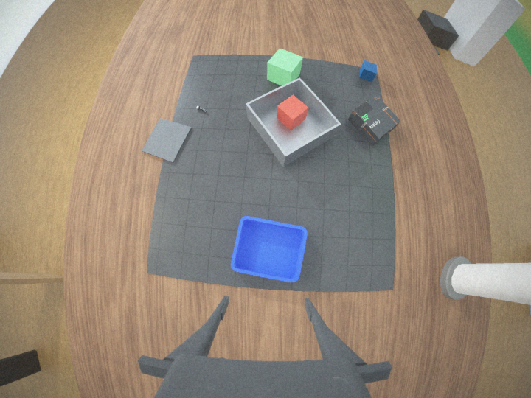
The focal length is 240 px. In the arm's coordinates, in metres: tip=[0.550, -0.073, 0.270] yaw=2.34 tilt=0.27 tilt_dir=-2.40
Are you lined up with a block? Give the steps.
Block: pixel (291, 112)
Spot straight below the gripper: (265, 276)
Offset right in the image: about 0.037 m
Offset up in the image: about 0.274 m
Image right, in the arm's axes = (cos(yaw), sin(yaw)) = (cos(2.34), sin(2.34)) = (-0.696, 0.718)
Image up, in the arm's axes = (-sin(yaw), cos(yaw)) = (-0.718, -0.696)
Move = offset right * image right + offset up * image up = 0.037 * (-0.696, 0.718) + 0.274 * (-0.718, -0.696) = (-0.222, -0.164) m
Goal = tip + move = (0.550, -0.073) + (-0.222, -0.164) = (0.328, -0.237) m
Length of the move = sqrt((-0.222)^2 + (-0.164)^2) = 0.276 m
Lined up (within 0.02 m)? 0.276 >= 0.02, so no
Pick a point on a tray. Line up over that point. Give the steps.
Tray: pixel (269, 249)
Spot straight below the gripper: (265, 276)
Offset right in the image: about 0.005 m
Offset up in the image: about 0.043 m
Image right, in the arm's axes = (cos(yaw), sin(yaw)) = (cos(2.34), sin(2.34)) = (-0.696, 0.718)
Image up, in the arm's axes = (-sin(yaw), cos(yaw)) = (-0.718, -0.696)
Move = offset right * image right + offset up * image up = 0.005 * (-0.696, 0.718) + 0.043 * (-0.718, -0.696) = (-0.034, -0.026) m
Goal = tip + move = (0.550, -0.073) + (-0.034, -0.026) = (0.516, -0.099) m
Length of the move = sqrt((-0.034)^2 + (-0.026)^2) = 0.043 m
Lined up to begin with (within 0.02 m)? 0.043 >= 0.02, so no
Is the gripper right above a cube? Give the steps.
Cube: pixel (284, 67)
Spot straight below the gripper: (265, 276)
Offset right in the image: about 0.026 m
Offset up in the image: about 0.376 m
Image right, in the arm's axes = (cos(yaw), sin(yaw)) = (cos(2.34), sin(2.34)) = (-0.696, 0.718)
Image up, in the arm's axes = (-sin(yaw), cos(yaw)) = (-0.718, -0.696)
Move = offset right * image right + offset up * image up = 0.026 * (-0.696, 0.718) + 0.376 * (-0.718, -0.696) = (-0.288, -0.243) m
Goal = tip + move = (0.550, -0.073) + (-0.288, -0.243) = (0.262, -0.316) m
Length of the move = sqrt((-0.288)^2 + (-0.243)^2) = 0.377 m
Lined up (within 0.02 m)? 0.377 >= 0.02, so no
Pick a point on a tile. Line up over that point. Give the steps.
Tile: pixel (167, 139)
Spot straight below the gripper: (265, 276)
Offset right in the image: about -0.199 m
Offset up in the image: about 0.240 m
Image right, in the arm's axes = (cos(yaw), sin(yaw)) = (cos(2.34), sin(2.34)) = (-0.696, 0.718)
Image up, in the arm's axes = (-sin(yaw), cos(yaw)) = (-0.718, -0.696)
Move = offset right * image right + offset up * image up = -0.199 * (-0.696, 0.718) + 0.240 * (-0.718, -0.696) = (-0.034, -0.310) m
Goal = tip + move = (0.550, -0.073) + (-0.034, -0.310) = (0.516, -0.383) m
Length of the move = sqrt((-0.034)^2 + (-0.310)^2) = 0.312 m
Lined up to begin with (within 0.02 m)? 0.312 >= 0.02, so no
